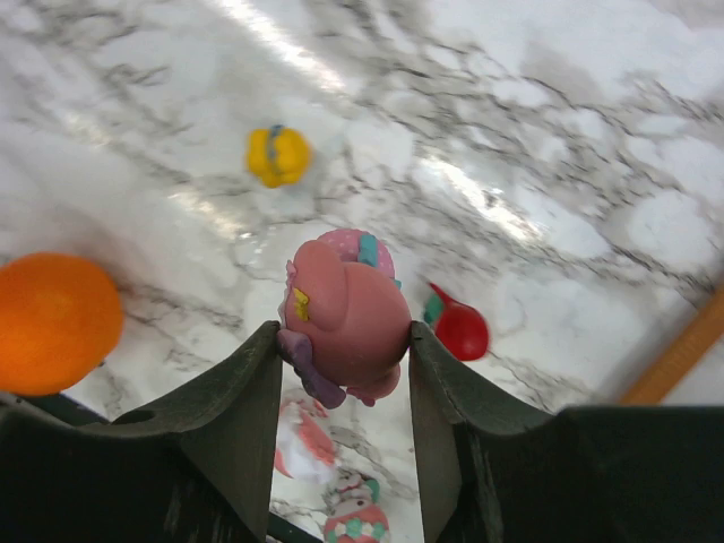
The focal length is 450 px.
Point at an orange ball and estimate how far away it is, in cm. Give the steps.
Position in the image: (61, 311)
Edge pixels: (61, 255), (61, 389)
Size in the image = 389 - 255 = 134 px
Physical size ≈ 7.1 cm
Distance = focal length × physical size / size in the image = 450 × 7.1 / 134 = 23.8 cm
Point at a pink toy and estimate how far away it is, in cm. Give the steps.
Position in the image: (343, 311)
Edge pixels: (282, 319), (410, 319)
Size in the image = 410 - 282 = 128 px
Physical size ≈ 4.1 cm
Distance = focal length × physical size / size in the image = 450 × 4.1 / 128 = 14.4 cm
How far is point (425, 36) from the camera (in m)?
0.244
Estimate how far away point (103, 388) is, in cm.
29.7
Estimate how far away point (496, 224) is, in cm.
27.7
